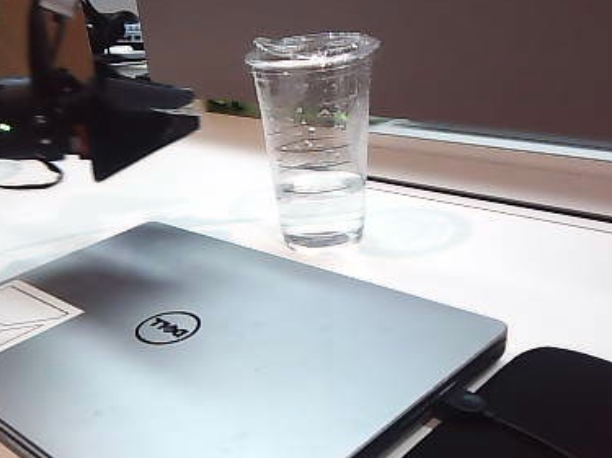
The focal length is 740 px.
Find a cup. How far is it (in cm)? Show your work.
Location: (310, 75)
Edges: (312, 35), (312, 246)
Apparent size = 246 - 35 = 211 px
Real size: about 15.3 cm
Depth = focal length * real size / apparent size = 740 * 15.3 / 211 = 53.7 cm
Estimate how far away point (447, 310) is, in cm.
42.9
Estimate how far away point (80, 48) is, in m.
1.148
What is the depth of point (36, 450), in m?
0.362
